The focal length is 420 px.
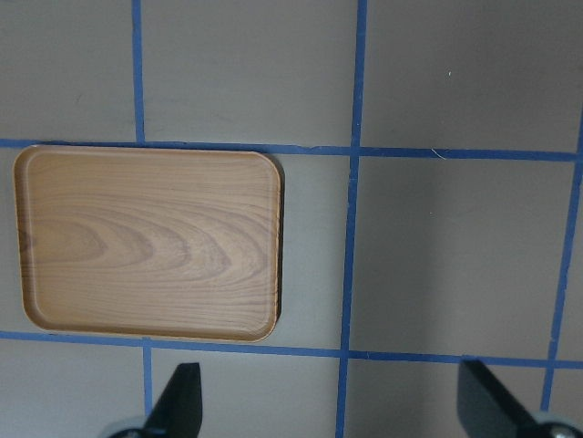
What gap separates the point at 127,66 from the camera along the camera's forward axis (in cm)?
46.4

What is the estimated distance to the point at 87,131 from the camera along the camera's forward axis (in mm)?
478

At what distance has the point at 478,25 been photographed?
1.432 feet

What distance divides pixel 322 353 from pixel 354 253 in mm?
129

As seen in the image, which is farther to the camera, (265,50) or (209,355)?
(209,355)

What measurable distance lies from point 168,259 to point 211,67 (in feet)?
0.732

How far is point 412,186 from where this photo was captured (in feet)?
1.533

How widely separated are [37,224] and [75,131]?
0.394 ft

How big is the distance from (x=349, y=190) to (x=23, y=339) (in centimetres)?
44.4

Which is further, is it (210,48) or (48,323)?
(48,323)

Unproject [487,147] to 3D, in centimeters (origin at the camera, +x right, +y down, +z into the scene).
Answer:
(20.8, -7.7, 45.6)

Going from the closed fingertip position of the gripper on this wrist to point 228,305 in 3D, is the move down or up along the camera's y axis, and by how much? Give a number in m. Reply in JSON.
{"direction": "down", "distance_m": 0.045}

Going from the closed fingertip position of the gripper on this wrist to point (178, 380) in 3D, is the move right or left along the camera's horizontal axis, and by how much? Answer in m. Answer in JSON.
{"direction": "left", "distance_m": 0.049}

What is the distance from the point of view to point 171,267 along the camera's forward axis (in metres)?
0.497

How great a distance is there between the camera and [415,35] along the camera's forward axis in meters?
0.442

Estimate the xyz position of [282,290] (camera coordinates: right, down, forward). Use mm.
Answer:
(-15, 85, 495)

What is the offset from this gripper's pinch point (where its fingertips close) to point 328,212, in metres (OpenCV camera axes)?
(0.025, -0.065, 0.317)

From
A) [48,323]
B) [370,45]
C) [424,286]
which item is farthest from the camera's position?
[48,323]

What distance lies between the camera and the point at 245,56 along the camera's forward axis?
45.5 centimetres

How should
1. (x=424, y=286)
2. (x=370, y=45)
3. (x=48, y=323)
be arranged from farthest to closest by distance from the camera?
(x=48, y=323) → (x=424, y=286) → (x=370, y=45)

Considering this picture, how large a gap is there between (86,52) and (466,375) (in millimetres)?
493

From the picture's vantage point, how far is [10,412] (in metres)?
0.544

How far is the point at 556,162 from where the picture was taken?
0.454 m

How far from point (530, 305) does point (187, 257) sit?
400 millimetres

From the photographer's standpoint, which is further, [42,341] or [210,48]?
[42,341]

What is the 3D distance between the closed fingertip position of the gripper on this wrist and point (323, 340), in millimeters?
354

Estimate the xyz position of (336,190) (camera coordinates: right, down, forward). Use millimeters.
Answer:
(46, -31, 472)
